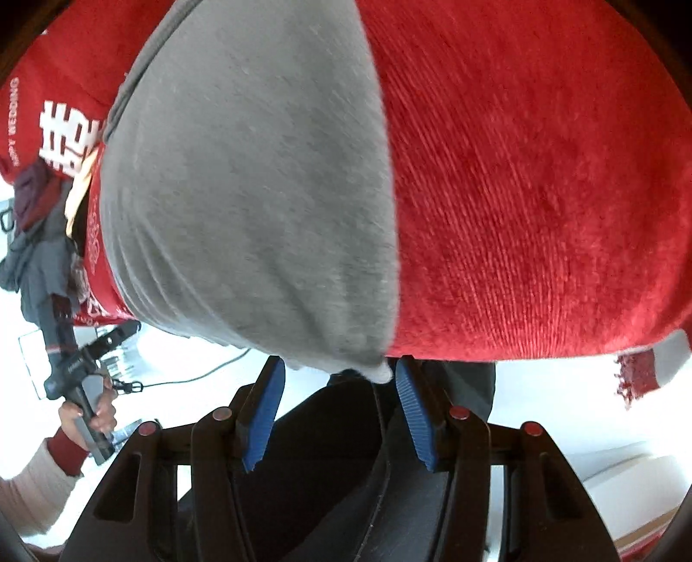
How far into the scene is pixel (484, 198), counting from the camera?
=> Its depth is about 6.3 centimeters.
In terms of distance to the camera, which is greater: pixel (461, 231) or pixel (197, 190)?
=> Pixel (197, 190) is farther.
What distance is pixel (194, 263) from the camera at?
=> Maybe 11.6 centimeters.
Quick one: depth of pixel (197, 162)?
=> Maybe 8.8 centimeters.
Give me the range from the camera to pixel (213, 209).
=> It's about 9.7 centimeters away.
Determine whether pixel (307, 188) is located at a distance greater than 6 centimeters from the camera. True or false?
=> True.
